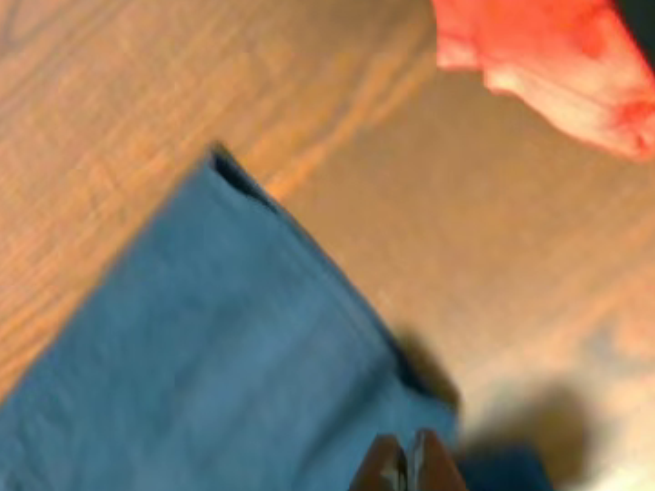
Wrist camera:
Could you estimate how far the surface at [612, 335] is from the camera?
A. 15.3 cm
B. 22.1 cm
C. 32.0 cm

C. 32.0 cm

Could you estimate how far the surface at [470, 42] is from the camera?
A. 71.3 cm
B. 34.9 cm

B. 34.9 cm

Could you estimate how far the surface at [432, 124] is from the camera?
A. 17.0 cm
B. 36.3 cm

B. 36.3 cm

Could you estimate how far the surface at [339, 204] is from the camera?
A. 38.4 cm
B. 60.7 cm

A. 38.4 cm

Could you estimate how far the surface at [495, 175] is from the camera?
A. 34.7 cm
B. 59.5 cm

A. 34.7 cm

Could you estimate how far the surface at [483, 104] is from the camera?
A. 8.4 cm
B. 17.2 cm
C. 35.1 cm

C. 35.1 cm

